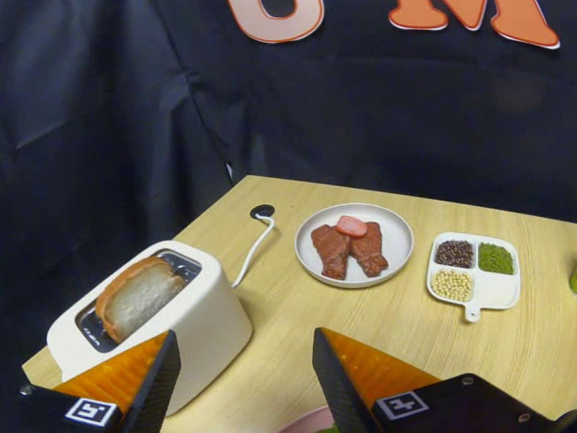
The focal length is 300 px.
Please tell me the depth of the white toaster seen at column 200, row 329 as seen from the camera.
A: 54.4 centimetres
B: 27.2 centimetres
B
Give the depth of the white plate seen at column 395, row 238 relative to the camera.
A: 96.7 centimetres
B: 50.9 centimetres
B
Need depth of the spot at column 160, row 35 from the camera.
A: 139.8 centimetres
B: 39.1 centimetres
C: 74.0 centimetres
D: 264.2 centimetres
C
Looking at this photo, is the spot at column 280, row 182 farther from the camera than the spot at column 62, row 396?
A: No
B: Yes
B
Give me the range from the camera to the spot at column 211, row 234.
A: 99.4 centimetres
B: 39.5 centimetres
C: 24.9 centimetres
D: 62.7 centimetres
D
Which lies at the greater depth: the spot at column 186, row 171 or the spot at column 41, row 258?
A: the spot at column 41, row 258
B: the spot at column 186, row 171
B
